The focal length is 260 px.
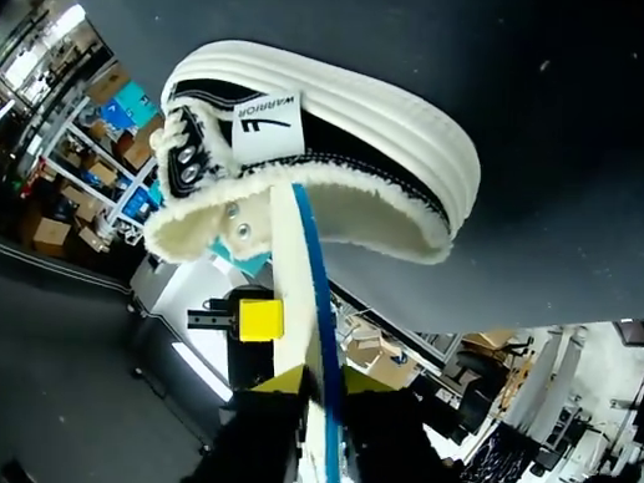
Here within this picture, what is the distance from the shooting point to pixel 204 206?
0.113m

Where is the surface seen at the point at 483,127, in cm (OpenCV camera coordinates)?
(6.9, -5.1, 9.0)

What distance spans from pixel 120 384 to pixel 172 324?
1.428 metres

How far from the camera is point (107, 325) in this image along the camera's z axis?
2845mm

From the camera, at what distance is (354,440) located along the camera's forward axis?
5.7 cm

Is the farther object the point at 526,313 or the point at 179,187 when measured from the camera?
the point at 526,313

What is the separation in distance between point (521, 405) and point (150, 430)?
12.561ft

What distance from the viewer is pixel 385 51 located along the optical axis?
90mm

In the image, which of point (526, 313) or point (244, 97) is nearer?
point (244, 97)

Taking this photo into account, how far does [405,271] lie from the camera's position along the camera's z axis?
1.017 ft

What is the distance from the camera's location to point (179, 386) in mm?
3011

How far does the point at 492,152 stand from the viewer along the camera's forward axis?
9.7cm

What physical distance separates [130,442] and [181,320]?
219.0 cm

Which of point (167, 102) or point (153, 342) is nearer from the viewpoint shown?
point (167, 102)

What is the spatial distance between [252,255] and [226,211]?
3.8 cm

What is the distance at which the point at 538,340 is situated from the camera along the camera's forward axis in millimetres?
1488

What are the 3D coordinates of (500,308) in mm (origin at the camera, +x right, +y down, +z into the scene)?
(169, 59, 200)
